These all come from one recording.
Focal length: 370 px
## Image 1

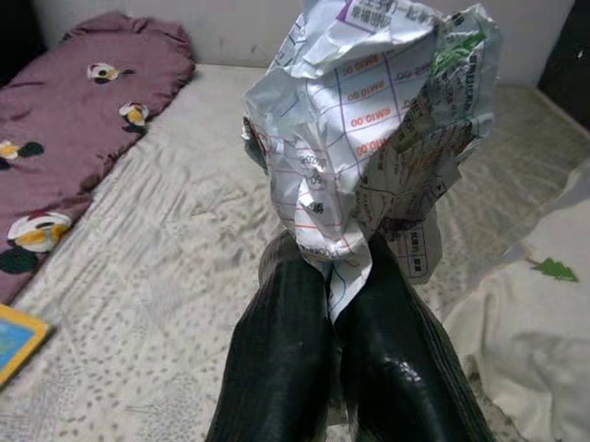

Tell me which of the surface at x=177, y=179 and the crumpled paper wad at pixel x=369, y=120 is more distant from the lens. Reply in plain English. The more distant is the surface at x=177, y=179.
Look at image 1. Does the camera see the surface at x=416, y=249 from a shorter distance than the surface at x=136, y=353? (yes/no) Yes
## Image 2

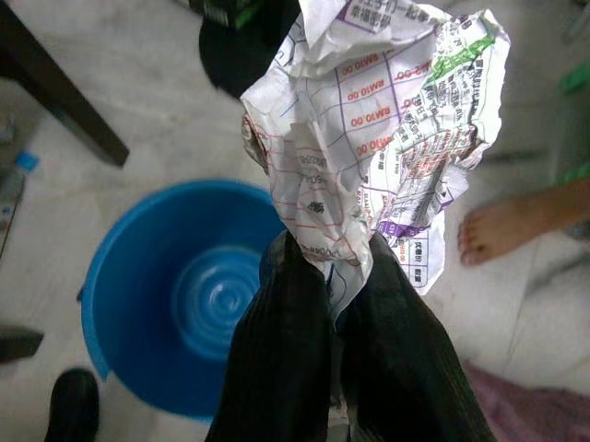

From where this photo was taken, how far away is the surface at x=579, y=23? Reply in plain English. It's about 852mm away.
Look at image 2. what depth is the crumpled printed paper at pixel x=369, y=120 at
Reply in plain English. It's 62mm away.
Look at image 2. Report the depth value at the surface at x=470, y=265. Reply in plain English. It's roughly 694mm from the lens.
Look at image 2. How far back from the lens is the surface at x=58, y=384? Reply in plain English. 576mm.
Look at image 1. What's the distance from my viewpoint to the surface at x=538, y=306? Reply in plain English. About 423mm from the camera.
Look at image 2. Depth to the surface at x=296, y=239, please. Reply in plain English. Its depth is about 65mm.
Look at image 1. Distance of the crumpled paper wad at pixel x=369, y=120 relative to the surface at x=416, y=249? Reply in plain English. 57mm or so.
